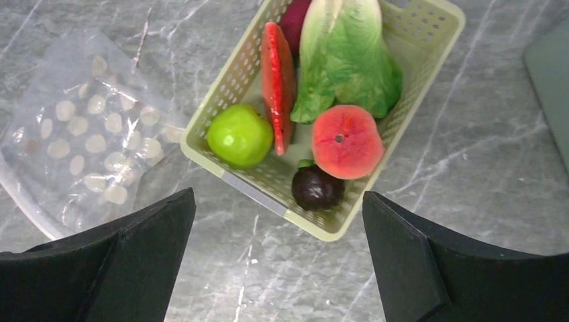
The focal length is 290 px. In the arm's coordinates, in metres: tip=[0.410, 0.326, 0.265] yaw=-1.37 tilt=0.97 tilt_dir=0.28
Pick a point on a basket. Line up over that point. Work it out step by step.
Basket: at (423, 27)
Spot straight below the gripper: (304, 191)
Offset right in the picture ≈ 0.148 m
Offset up in the picture ≈ 0.202 m
Picture right, in the arm's axes = (cos(yaw), sin(yaw)) = (cos(-1.37), sin(-1.37)) = (0.199, -0.980)
Picture up, in the arm's axes = (-sin(yaw), cos(yaw)) = (0.980, 0.199)
Move = offset right * picture right + offset up * picture up = 0.148 * (0.199, -0.980) + 0.202 * (0.980, 0.199) = (0.227, -0.105) m
New position = tip + move = (0.410, 0.326) + (0.227, -0.105) = (0.637, 0.221) m
Distance to move = sqrt(0.227^2 + (-0.105)^2) = 0.250 m
Lined up to begin with (within 0.02 m)? 0.250 >= 0.02, so no
